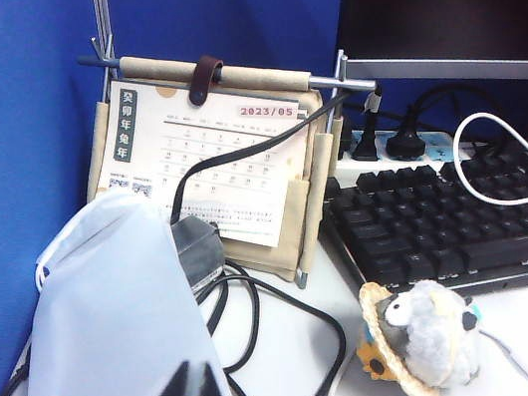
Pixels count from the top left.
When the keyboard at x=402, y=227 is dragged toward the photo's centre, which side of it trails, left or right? right
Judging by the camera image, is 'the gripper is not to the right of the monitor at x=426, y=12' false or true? true
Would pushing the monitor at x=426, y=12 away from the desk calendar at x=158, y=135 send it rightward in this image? yes
